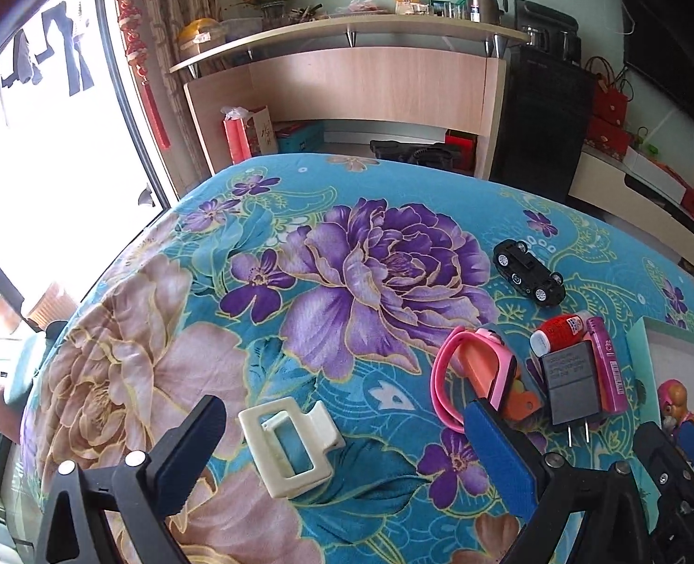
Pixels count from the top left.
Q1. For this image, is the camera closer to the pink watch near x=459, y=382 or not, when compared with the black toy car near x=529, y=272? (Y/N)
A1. Y.

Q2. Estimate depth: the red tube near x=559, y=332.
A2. 17 cm.

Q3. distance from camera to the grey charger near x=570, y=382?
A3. 13 cm.

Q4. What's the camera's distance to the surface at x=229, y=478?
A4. 13 cm.

